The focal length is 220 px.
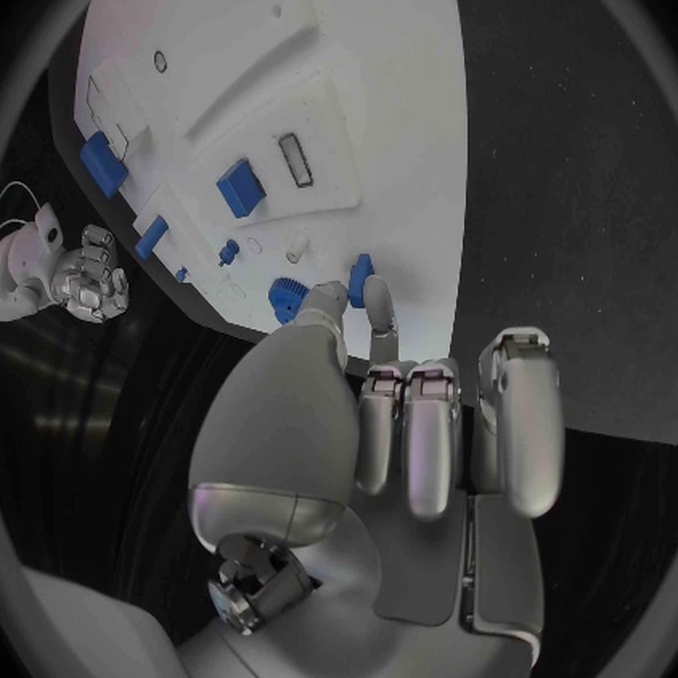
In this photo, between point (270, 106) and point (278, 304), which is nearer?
point (270, 106)

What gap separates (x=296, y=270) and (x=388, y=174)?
0.109m

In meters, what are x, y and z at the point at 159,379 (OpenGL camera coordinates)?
(-0.986, -0.178, -0.975)

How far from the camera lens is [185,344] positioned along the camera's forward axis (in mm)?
1090

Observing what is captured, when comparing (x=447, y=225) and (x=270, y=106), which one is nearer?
(x=270, y=106)

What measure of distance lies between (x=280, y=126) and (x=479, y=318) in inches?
6.13

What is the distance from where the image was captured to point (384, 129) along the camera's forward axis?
7.5 centimetres

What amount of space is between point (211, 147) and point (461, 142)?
13.8 cm

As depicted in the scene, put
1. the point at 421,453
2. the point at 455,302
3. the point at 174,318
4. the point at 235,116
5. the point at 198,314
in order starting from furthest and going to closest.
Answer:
1. the point at 174,318
2. the point at 198,314
3. the point at 455,302
4. the point at 235,116
5. the point at 421,453

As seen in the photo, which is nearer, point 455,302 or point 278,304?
point 455,302

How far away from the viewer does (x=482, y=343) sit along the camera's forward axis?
6.12 inches

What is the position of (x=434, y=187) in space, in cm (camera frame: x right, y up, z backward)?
(4.2, 5.5, -8.5)

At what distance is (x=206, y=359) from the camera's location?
108.9 centimetres

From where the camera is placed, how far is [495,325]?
13.5cm

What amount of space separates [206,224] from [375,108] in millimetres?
174

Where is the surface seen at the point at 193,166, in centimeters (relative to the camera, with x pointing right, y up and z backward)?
(-10.3, 9.7, -11.8)

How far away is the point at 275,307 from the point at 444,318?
0.153 m

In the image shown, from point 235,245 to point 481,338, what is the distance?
219mm

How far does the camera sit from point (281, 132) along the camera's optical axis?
0.274ft

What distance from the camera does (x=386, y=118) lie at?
0.071 m

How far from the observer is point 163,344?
98.2cm

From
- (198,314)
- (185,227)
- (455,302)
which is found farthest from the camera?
(198,314)

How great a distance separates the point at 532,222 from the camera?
0.075m
